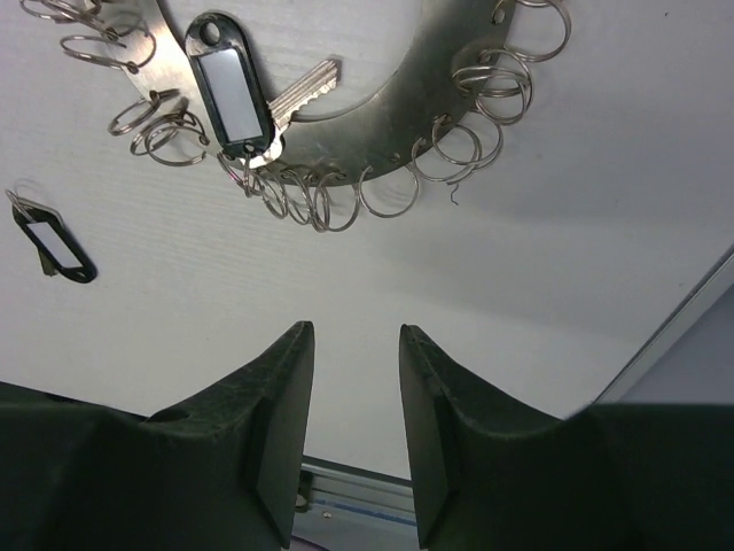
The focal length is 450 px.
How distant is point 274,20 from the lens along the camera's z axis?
0.475ft

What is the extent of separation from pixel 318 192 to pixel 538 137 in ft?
0.274

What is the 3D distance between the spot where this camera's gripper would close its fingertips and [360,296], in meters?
0.073

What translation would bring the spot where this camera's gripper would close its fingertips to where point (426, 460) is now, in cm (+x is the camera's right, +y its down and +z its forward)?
(1.5, 1.8, -6.0)

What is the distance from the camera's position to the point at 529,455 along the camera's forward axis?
45mm

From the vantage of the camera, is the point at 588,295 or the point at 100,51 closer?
the point at 100,51

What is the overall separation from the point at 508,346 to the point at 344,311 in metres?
0.085

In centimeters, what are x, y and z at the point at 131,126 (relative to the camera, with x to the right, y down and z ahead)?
(-8.2, -5.2, 15.8)

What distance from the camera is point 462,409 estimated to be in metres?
0.075

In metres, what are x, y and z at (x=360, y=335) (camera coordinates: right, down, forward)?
(-0.002, 0.033, 0.242)

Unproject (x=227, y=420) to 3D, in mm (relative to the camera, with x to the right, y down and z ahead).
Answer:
(-20, 22, 67)

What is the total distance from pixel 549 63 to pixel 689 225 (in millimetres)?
84

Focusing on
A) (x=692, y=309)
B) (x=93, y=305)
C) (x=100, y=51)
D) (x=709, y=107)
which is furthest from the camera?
(x=93, y=305)

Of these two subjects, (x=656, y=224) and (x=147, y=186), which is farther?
(x=147, y=186)

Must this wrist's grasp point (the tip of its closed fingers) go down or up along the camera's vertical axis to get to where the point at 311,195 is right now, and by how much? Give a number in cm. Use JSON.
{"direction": "up", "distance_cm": 5.1}

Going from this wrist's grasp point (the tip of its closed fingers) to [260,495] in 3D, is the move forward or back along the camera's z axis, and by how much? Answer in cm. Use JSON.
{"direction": "back", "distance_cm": 7.7}

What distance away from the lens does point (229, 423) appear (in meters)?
0.064

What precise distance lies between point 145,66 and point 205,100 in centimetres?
2.5

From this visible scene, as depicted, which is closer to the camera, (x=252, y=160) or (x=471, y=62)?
(x=471, y=62)

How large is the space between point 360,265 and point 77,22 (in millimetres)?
140

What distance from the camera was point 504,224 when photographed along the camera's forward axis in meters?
0.180

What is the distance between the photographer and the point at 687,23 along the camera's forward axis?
4.96 inches

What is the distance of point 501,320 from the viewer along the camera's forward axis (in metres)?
0.217

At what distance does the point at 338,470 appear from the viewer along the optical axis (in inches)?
14.05

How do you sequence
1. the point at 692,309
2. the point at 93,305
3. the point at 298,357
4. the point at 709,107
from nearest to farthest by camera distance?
the point at 298,357
the point at 709,107
the point at 692,309
the point at 93,305

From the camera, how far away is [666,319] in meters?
0.198

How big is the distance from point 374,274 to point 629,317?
0.116m
